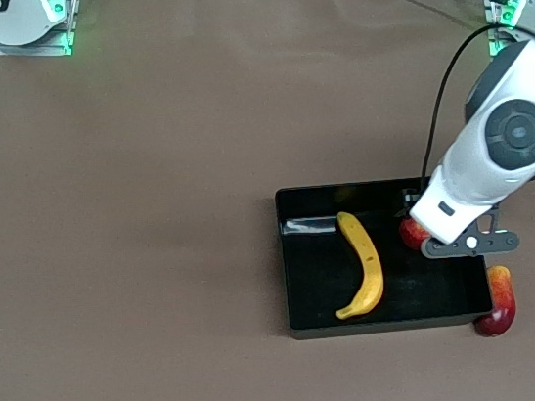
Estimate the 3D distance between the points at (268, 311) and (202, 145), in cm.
34.4
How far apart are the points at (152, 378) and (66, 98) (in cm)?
57.5
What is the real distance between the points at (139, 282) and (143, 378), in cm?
16.9
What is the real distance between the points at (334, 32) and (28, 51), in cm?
60.7
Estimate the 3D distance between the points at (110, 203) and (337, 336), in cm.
47.4
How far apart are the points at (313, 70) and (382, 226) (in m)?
0.342
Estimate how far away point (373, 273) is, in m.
1.074
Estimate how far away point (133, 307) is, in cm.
109.3
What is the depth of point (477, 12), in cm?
128.8
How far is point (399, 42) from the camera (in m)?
1.263
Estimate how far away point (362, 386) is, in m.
1.052
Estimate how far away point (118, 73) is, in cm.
124.4
